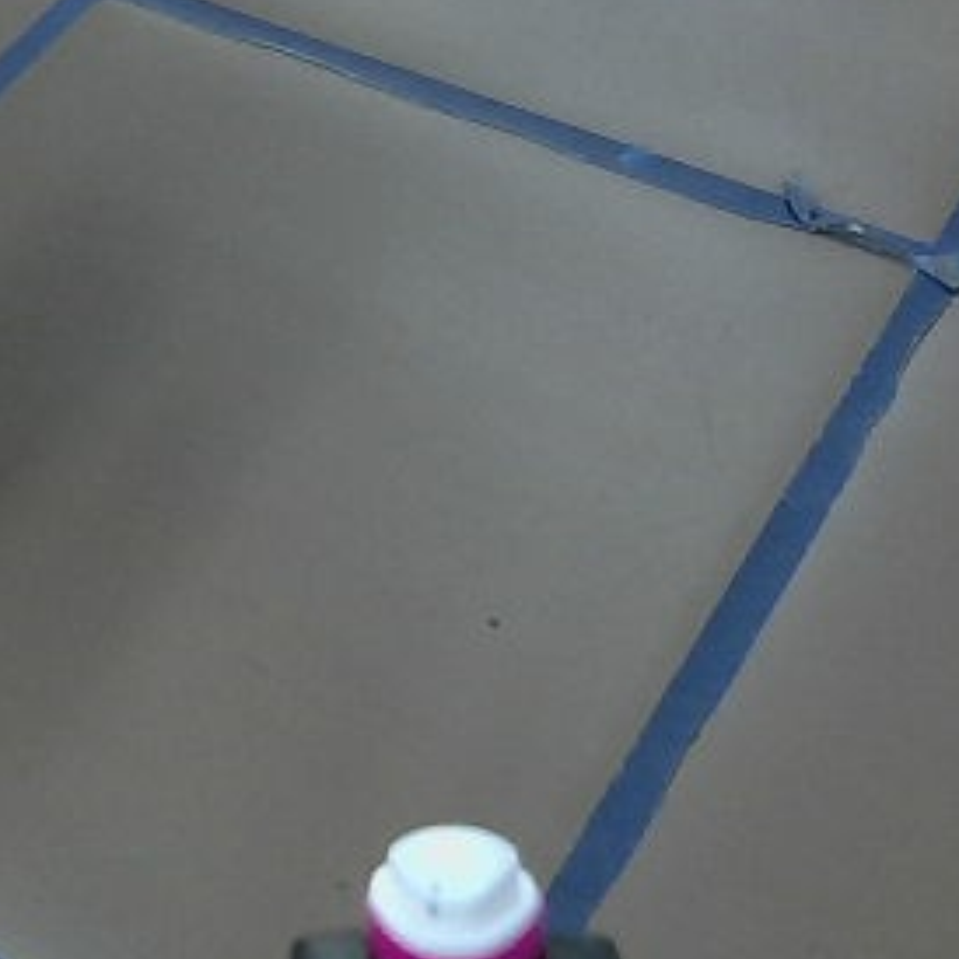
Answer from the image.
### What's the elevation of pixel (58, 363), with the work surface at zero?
Relative to the work surface, the height of pixel (58, 363) is 0.0 cm.

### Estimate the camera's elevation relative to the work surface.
The lens's height over the work surface is 28.7 cm.

